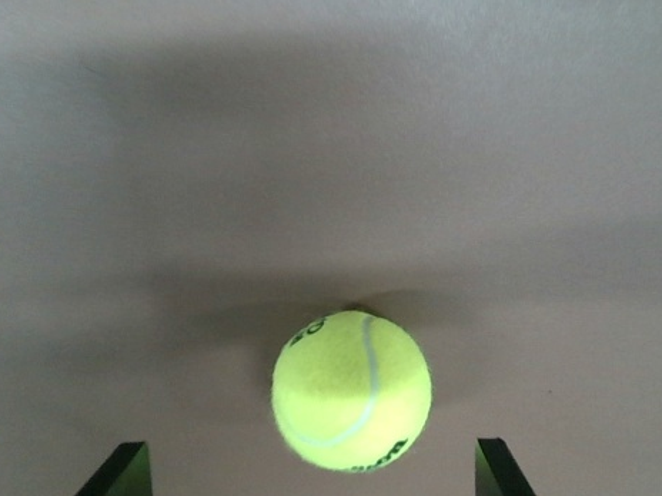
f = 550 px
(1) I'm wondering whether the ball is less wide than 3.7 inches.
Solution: yes
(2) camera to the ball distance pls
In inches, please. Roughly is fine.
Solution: Around 8 inches.
